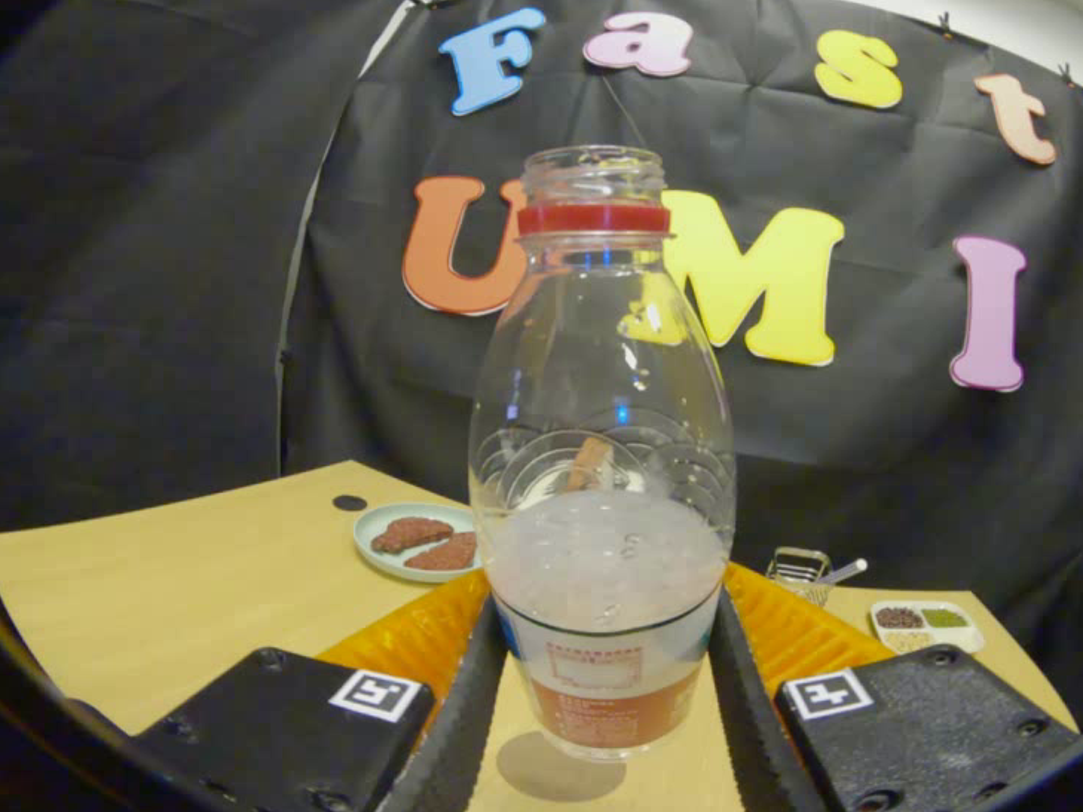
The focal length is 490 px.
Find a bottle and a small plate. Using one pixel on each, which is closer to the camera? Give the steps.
Bottle: at (600, 460), depth ≈ 9.3 cm
Small plate: at (384, 515), depth ≈ 61.9 cm
Depths: 9.3 < 61.9
Closer to the camera: bottle
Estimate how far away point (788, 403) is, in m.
0.698
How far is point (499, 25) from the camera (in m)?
0.941
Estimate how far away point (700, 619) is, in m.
0.104
